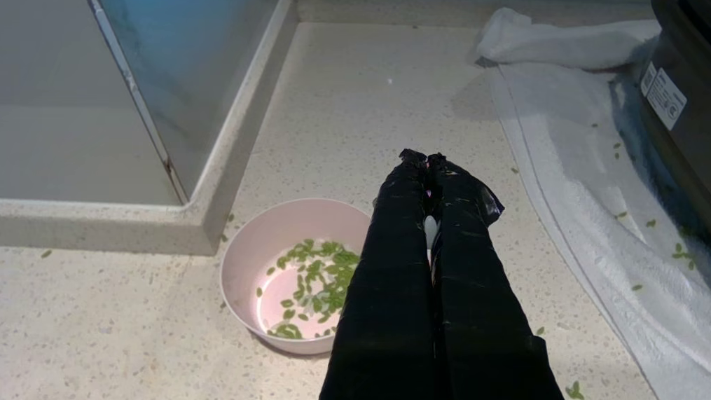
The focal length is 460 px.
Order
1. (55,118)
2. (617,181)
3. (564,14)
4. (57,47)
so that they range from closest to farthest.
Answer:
(57,47) → (55,118) → (617,181) → (564,14)

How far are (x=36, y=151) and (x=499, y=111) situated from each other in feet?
1.372

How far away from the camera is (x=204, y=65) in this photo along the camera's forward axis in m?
0.382

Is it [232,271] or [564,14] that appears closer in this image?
[232,271]

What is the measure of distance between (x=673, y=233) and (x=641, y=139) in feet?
0.398

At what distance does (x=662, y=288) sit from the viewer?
0.334 metres

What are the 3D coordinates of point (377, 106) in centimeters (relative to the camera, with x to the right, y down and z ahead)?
(2.6, -10.4, 51.2)

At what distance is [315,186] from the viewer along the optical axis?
42.8 centimetres

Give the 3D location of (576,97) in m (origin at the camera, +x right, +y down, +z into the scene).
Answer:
(0.248, -0.115, 0.499)

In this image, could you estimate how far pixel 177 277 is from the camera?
36.2 centimetres

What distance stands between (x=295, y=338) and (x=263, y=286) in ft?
0.169

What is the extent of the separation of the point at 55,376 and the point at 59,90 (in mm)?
187

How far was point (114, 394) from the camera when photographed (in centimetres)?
30.2

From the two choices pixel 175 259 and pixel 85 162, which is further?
pixel 175 259

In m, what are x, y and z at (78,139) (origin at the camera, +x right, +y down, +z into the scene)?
(-0.185, -0.040, 0.315)

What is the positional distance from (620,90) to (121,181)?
0.512 metres

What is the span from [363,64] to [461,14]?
6.51 inches

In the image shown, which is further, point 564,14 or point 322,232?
point 564,14

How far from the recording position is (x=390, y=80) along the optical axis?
1.787 ft

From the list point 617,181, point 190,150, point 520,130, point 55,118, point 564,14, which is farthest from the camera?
point 564,14

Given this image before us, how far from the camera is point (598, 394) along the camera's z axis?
28.9cm

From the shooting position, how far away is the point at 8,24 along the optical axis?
256mm

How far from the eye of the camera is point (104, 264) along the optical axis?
373mm
